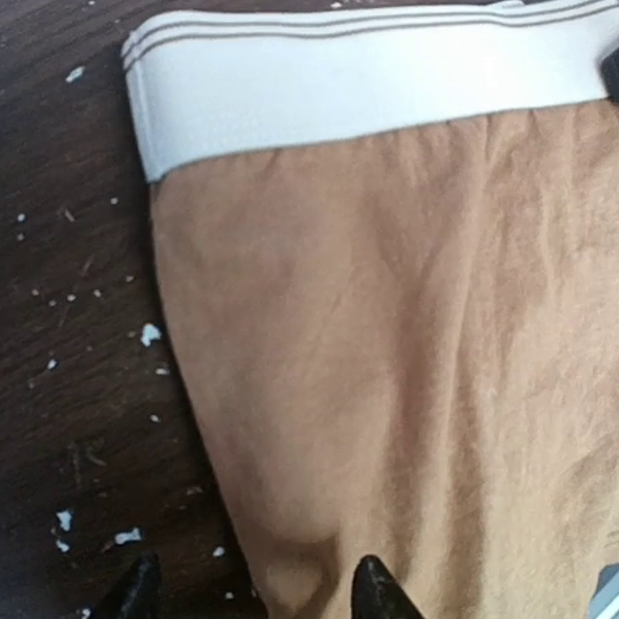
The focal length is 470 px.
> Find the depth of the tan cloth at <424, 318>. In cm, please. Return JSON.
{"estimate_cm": 11.4}
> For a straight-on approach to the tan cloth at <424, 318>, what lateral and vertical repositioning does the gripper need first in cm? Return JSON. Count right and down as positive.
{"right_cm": 4.3, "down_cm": -4.4}
